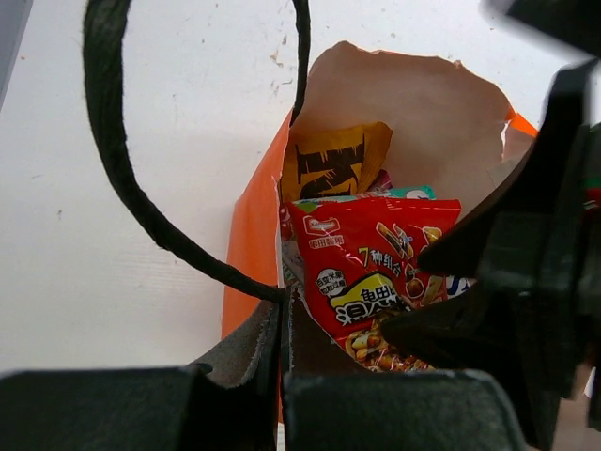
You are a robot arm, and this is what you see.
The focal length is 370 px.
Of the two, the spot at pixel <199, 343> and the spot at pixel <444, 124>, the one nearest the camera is the spot at pixel <444, 124>.
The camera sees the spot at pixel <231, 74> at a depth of 46.2 centimeters.
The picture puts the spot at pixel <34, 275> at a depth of 35.8 centimeters.
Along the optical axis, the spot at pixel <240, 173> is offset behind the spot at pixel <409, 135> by 17.5 centimeters.
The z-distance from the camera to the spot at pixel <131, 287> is 37.1 centimeters.
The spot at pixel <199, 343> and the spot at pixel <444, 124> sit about 30.0 centimeters from each other.
